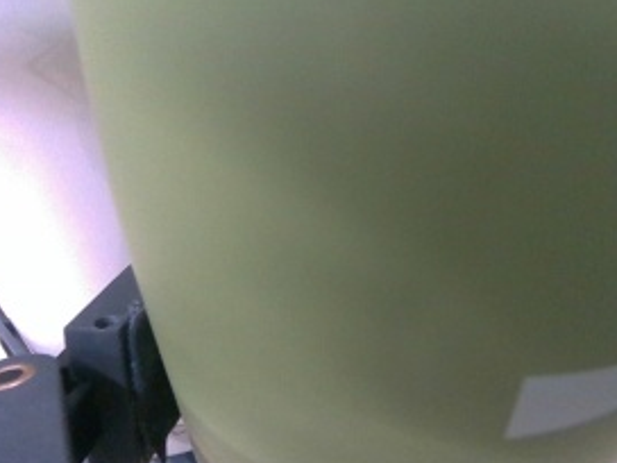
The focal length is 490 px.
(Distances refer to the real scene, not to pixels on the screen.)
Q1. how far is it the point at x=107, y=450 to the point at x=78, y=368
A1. 1.3 cm

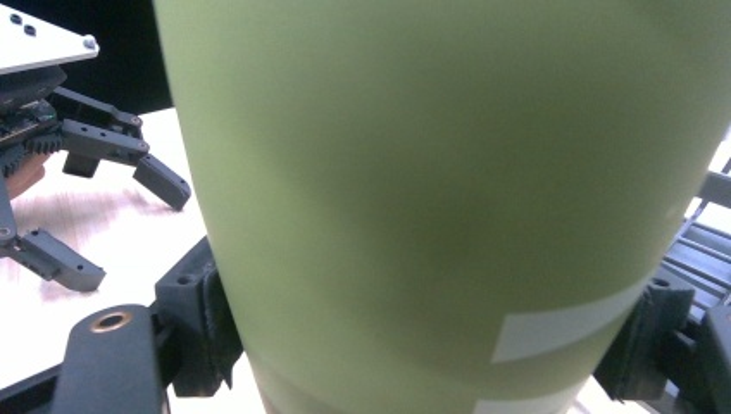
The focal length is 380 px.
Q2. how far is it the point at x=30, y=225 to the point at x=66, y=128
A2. 8.3 cm

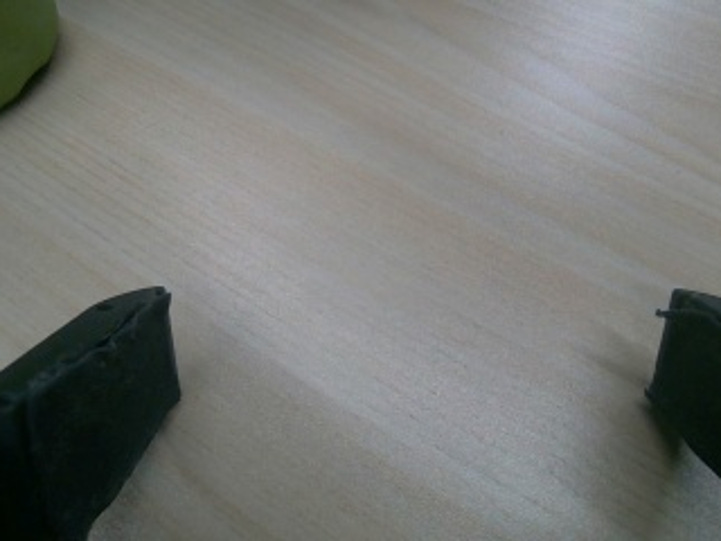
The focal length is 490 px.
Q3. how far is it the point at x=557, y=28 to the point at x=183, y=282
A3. 13.0 cm

